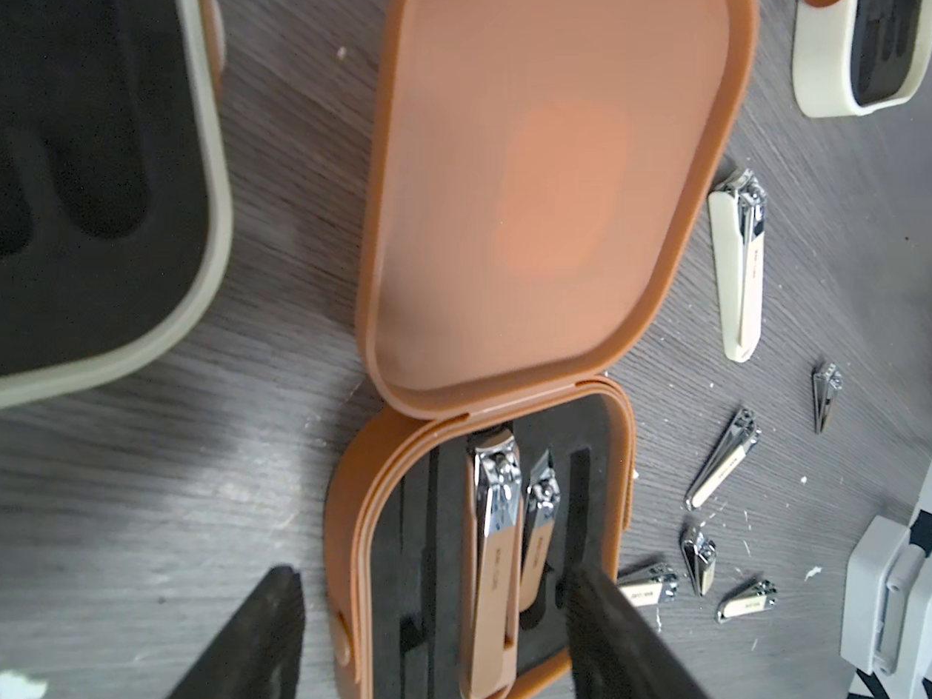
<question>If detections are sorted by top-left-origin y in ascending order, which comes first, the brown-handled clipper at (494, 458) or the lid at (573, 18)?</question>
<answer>the lid</answer>
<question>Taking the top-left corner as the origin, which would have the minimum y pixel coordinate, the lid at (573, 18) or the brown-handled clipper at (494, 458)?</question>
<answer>the lid</answer>
